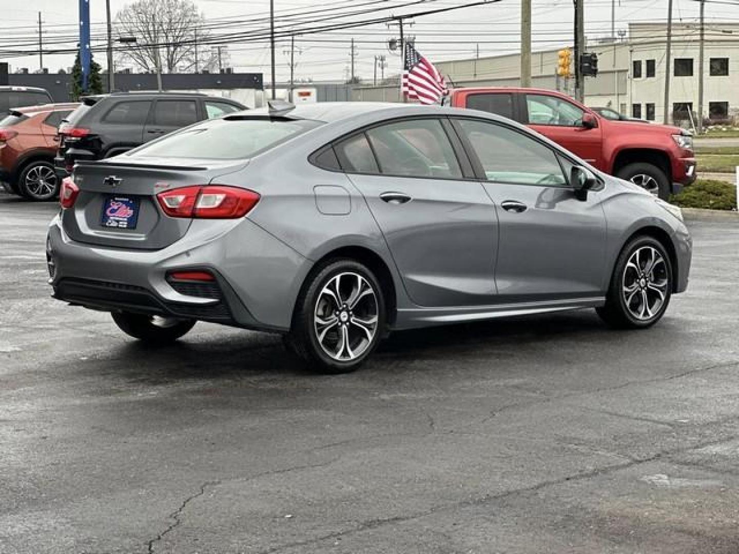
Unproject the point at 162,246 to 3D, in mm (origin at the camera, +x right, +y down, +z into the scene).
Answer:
(-1165, -169, 7824)

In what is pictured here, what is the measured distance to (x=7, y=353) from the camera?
892 cm

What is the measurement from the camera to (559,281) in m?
9.42

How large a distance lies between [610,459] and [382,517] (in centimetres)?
141

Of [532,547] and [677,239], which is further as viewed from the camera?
[677,239]

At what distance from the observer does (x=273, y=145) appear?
27.3 ft

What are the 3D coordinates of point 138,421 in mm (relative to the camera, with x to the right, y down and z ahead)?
(-1151, 719, 6902)

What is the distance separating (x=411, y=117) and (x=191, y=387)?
2331 millimetres

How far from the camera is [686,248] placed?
10367 mm

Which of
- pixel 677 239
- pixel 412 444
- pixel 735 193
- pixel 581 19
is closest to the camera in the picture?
pixel 412 444

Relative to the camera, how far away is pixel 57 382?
7930 mm

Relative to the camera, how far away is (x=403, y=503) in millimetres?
5438

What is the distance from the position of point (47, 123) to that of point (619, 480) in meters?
20.1

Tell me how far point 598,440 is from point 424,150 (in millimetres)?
2889

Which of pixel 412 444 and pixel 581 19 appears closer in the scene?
pixel 412 444

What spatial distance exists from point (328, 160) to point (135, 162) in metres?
1.15

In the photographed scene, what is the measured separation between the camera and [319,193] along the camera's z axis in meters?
8.14

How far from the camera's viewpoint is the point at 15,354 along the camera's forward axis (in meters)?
8.88

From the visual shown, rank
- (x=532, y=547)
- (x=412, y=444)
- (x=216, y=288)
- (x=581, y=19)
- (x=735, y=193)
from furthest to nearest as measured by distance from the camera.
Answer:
(x=581, y=19)
(x=735, y=193)
(x=216, y=288)
(x=412, y=444)
(x=532, y=547)

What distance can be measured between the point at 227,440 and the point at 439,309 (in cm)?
254

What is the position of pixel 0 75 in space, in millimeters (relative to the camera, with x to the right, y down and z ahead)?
(-13237, -7239, 49719)

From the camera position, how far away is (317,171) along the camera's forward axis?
8.24m

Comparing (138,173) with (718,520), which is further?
(138,173)
